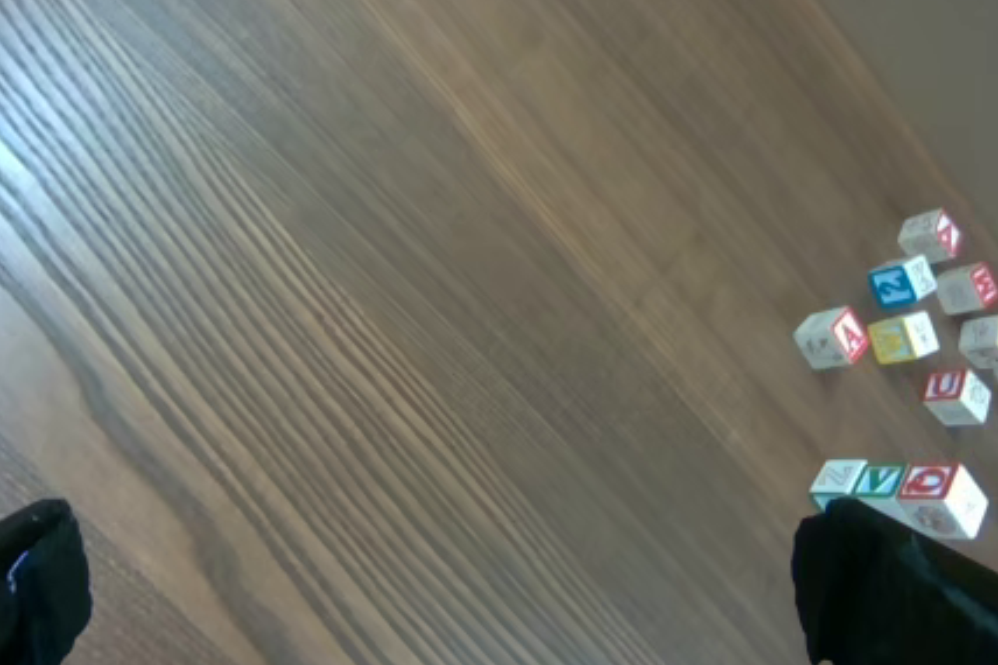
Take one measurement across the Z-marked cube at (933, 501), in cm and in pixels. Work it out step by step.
Real size: about 5.2 cm
Opposite edges: (898, 501), (987, 501)
Apparent size = 987 - 898 = 89 px
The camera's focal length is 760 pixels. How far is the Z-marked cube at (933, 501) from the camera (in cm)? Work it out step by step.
Depth = focal length * real size / apparent size = 760 * 5.2 / 89 = 44.4 cm
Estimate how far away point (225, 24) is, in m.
0.383
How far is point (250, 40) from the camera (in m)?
0.387
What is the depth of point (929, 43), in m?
0.612
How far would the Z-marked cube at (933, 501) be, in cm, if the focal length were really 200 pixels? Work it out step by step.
Depth = focal length * real size / apparent size = 200 * 5.2 / 89 = 11.7 cm
